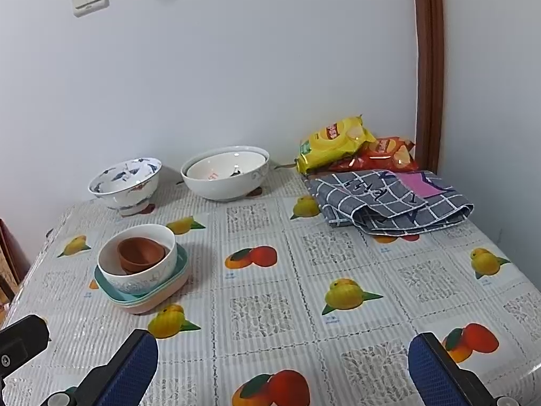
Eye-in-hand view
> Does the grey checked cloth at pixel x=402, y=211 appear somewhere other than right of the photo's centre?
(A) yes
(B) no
B
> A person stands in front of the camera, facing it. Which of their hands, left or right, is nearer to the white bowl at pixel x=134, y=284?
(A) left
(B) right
B
